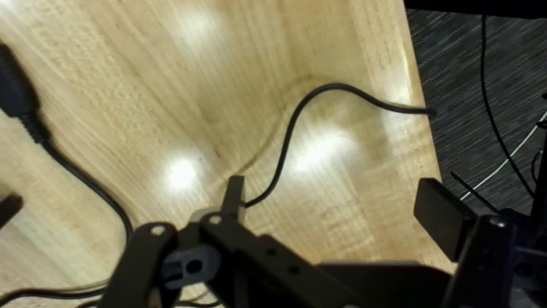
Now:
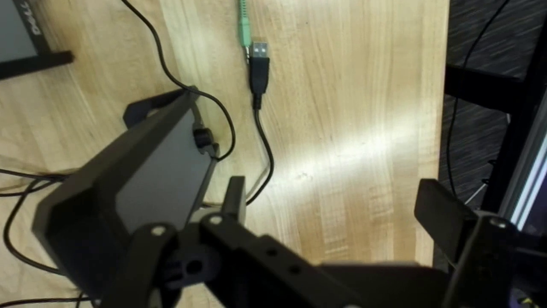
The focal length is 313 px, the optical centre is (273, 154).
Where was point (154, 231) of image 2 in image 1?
on the gripper
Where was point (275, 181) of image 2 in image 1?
hidden
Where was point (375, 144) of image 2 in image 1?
[302, 145]
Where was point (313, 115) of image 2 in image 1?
[169, 125]
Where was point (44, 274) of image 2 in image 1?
out of view
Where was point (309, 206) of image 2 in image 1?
hidden
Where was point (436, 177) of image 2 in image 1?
[433, 173]
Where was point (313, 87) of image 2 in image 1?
[144, 77]
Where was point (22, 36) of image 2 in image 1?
out of view
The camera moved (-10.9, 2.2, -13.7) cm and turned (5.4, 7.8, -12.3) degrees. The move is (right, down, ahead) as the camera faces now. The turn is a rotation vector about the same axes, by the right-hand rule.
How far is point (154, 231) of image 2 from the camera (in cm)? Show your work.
Same point in image 1: it moves with the camera, so can't triangulate
Depth ≈ 10.3 cm
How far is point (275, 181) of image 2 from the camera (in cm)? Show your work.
Same point in image 1: hidden, so can't triangulate
Depth ≈ 31.2 cm
